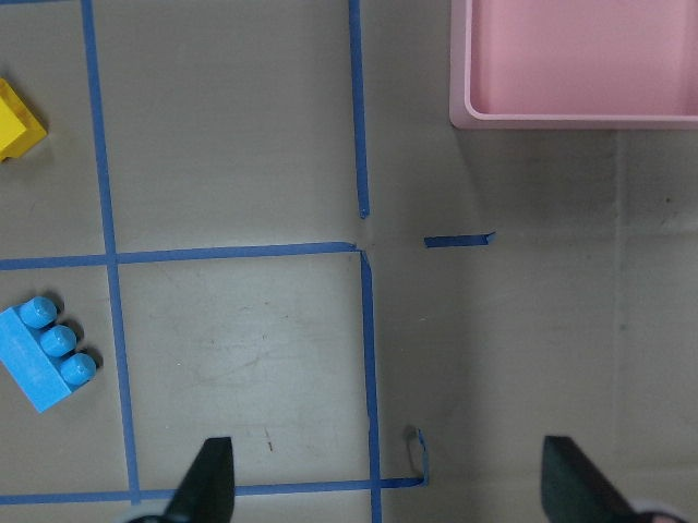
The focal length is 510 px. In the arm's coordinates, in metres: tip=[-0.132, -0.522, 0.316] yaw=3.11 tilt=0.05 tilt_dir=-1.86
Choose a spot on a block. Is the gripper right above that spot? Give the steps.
Block: pixel (35, 349)
Spot straight below the gripper: (363, 301)
Offset right in the picture ~ -0.298 m
Offset up in the picture ~ -0.034 m
Picture right, in the arm's axes = (cos(yaw), sin(yaw)) = (cos(3.11), sin(3.11)) = (-1.000, 0.032)
Picture up, in the arm's axes = (-sin(yaw), cos(yaw)) = (-0.032, -1.000)
Move = offset right * picture right + offset up * picture up = -0.298 * (-1.000, 0.032) + (-0.034) * (-0.032, -1.000) = (0.299, 0.024) m
New position = tip + move = (-0.132, -0.522) + (0.299, 0.024) = (0.167, -0.498) m
Length of the move = sqrt(0.299**2 + 0.024**2) = 0.300 m
Lined up (within 0.02 m)? 0.300 >= 0.02, so no
